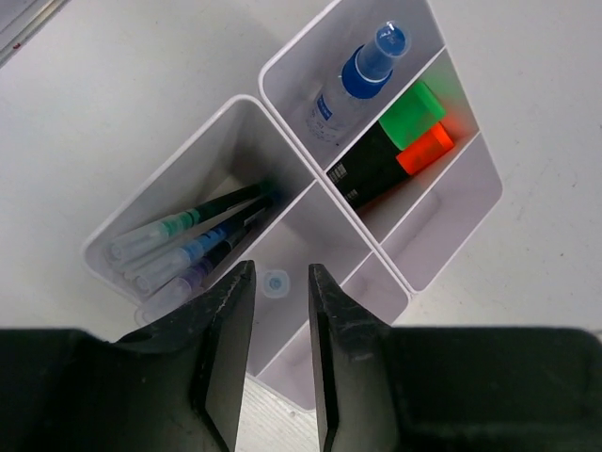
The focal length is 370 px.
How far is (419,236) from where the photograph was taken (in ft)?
0.967

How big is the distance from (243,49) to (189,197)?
14.1cm

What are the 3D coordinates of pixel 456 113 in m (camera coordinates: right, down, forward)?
(0.095, -0.068, 0.215)

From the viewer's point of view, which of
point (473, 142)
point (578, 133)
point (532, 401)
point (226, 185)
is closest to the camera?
point (532, 401)

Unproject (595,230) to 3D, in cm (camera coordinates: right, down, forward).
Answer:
(27.3, 0.1, 33.0)

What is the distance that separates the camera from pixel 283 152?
17.6cm

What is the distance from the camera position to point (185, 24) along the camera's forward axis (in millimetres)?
278

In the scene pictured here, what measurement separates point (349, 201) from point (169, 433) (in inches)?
8.41

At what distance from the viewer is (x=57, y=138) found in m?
0.265

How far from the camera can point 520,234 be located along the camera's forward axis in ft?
1.045

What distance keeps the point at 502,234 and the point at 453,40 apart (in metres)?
0.171

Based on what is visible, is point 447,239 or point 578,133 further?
point 578,133

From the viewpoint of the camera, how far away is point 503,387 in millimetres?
31

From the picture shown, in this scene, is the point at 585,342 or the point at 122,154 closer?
the point at 585,342

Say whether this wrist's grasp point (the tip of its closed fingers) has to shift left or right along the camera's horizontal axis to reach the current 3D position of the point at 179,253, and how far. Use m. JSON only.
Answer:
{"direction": "left", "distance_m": 0.050}

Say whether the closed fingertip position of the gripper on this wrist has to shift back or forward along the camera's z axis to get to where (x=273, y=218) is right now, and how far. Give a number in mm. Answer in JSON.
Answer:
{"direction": "forward", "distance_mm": 39}

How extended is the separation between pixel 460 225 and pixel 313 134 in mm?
120

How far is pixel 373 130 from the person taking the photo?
0.224 metres

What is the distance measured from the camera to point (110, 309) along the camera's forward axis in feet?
0.883

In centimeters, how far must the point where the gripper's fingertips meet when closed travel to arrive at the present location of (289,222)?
13.5

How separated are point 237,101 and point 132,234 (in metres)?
0.074

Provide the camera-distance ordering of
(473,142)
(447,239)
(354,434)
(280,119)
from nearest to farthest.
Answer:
(354,434)
(280,119)
(473,142)
(447,239)

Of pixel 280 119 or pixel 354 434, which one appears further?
pixel 280 119

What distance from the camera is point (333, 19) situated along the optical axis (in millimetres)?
163

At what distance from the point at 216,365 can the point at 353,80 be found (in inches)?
6.15

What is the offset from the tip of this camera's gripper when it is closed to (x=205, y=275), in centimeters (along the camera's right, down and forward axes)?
(-4.0, 0.7, 3.9)

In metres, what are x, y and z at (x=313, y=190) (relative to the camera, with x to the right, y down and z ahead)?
(0.010, -0.020, 0.190)
